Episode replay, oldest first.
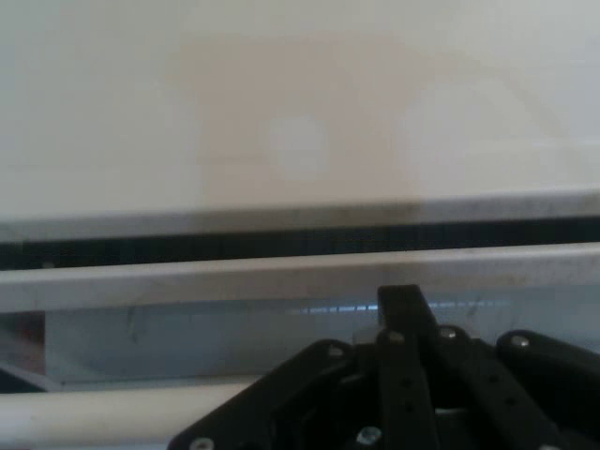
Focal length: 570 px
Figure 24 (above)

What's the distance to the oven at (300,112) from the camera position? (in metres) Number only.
0.208
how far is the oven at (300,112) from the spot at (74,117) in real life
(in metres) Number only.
0.083
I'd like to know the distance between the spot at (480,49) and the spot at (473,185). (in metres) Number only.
0.061
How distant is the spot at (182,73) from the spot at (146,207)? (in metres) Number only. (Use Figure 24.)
0.059
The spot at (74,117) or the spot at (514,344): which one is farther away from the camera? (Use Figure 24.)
spot at (74,117)
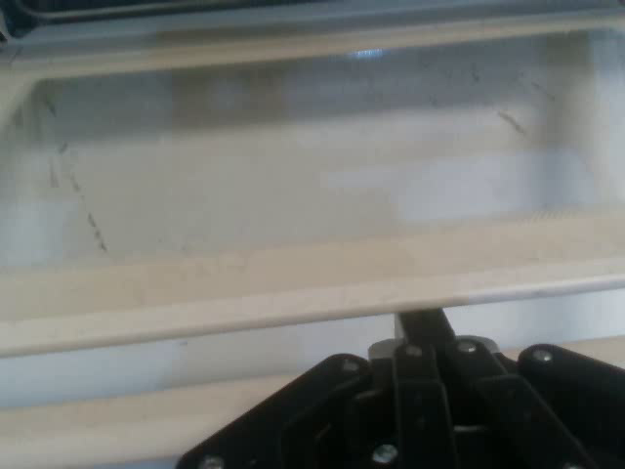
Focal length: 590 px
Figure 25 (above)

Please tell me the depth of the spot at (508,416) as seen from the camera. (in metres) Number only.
0.106
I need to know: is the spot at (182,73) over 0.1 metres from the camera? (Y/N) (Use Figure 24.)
Y.
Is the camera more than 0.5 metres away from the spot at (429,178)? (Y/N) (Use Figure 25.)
N.
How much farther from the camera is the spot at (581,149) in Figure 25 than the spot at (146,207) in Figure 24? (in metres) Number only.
0.182
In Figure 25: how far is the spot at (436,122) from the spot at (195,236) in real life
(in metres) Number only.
0.169
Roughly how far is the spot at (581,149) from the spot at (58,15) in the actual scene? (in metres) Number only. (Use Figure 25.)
0.333
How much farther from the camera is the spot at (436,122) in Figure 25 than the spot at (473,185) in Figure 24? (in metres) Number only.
0.191
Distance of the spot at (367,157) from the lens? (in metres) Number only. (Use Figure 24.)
0.198
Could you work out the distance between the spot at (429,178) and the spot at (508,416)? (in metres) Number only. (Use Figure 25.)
0.273
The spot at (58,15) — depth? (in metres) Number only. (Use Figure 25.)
0.363
